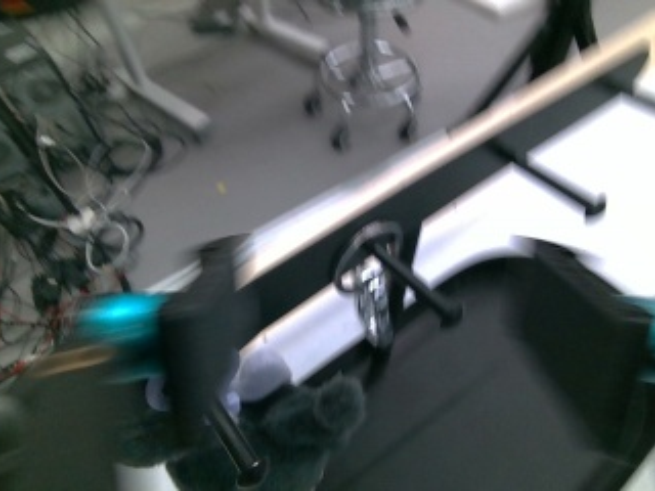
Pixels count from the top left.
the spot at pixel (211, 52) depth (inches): 72.6
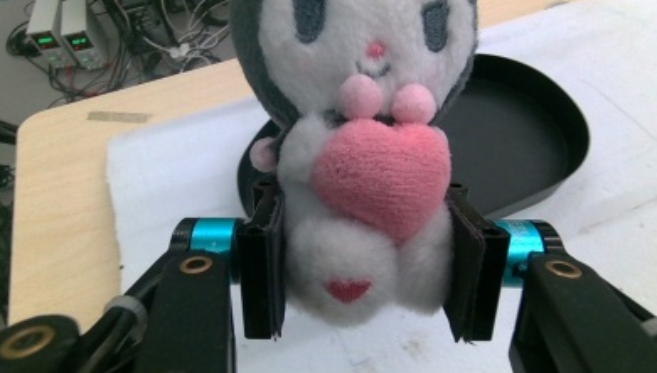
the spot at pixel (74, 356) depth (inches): 2.0
